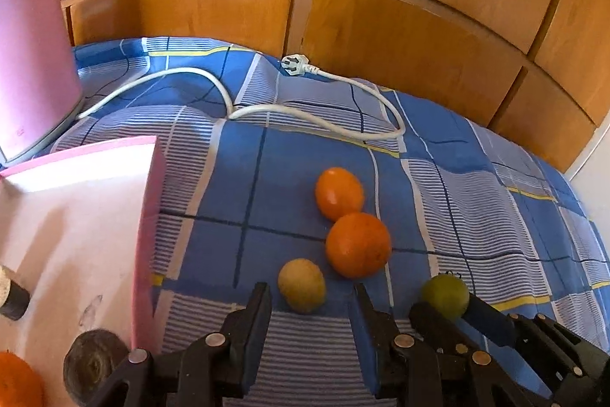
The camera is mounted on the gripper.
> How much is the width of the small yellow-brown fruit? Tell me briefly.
The real width of the small yellow-brown fruit is roughly 24 mm.
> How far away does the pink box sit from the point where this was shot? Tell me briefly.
From the viewpoint of this photo, the pink box is 117 mm away.
